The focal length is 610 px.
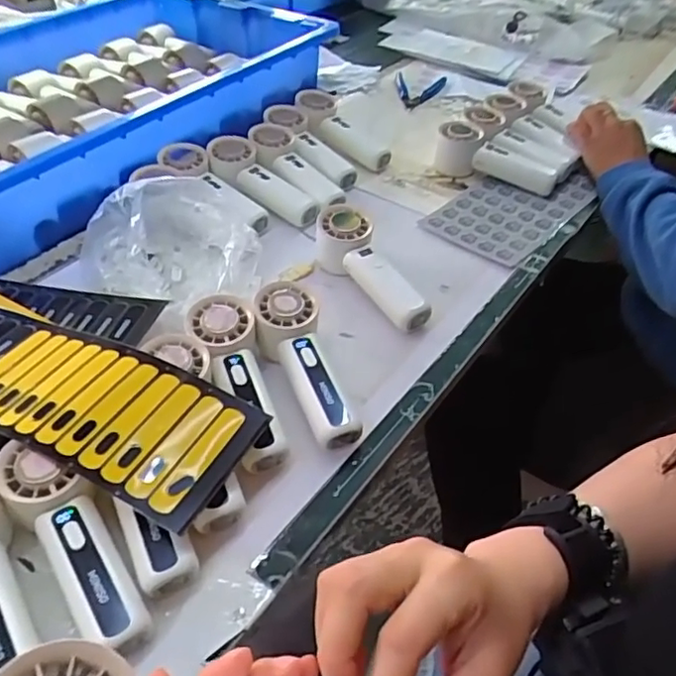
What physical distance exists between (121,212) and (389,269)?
0.898ft

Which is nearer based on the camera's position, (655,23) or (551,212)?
(551,212)

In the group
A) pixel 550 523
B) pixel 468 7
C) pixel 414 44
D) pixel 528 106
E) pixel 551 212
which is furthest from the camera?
pixel 468 7

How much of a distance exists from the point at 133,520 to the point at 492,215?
0.58 metres

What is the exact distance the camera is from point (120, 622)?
1.190 ft

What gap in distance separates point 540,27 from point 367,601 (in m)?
1.55

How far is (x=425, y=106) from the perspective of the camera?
1.07 meters

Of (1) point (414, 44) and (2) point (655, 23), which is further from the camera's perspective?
(2) point (655, 23)

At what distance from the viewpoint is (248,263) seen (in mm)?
602

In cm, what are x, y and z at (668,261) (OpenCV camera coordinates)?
(36.3, -8.4, 67.1)

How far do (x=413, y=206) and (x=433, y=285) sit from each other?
0.17m

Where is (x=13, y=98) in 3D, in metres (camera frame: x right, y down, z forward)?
(-0.497, -0.366, 0.936)

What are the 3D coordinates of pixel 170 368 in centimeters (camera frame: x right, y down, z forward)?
(-12.9, 2.3, 47.3)

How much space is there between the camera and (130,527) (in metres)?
0.39

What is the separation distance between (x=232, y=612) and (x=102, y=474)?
12.3 centimetres

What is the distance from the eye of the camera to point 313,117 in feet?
2.82

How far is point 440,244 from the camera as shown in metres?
0.72

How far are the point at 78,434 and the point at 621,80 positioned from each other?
133.7 centimetres

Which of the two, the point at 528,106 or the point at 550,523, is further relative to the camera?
the point at 528,106

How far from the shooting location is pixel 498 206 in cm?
80.0

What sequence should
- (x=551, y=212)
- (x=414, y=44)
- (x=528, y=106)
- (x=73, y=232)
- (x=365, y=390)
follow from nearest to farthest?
(x=365, y=390) → (x=73, y=232) → (x=551, y=212) → (x=528, y=106) → (x=414, y=44)

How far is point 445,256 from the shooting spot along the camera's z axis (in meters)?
0.70

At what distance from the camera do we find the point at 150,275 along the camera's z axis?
0.58 meters
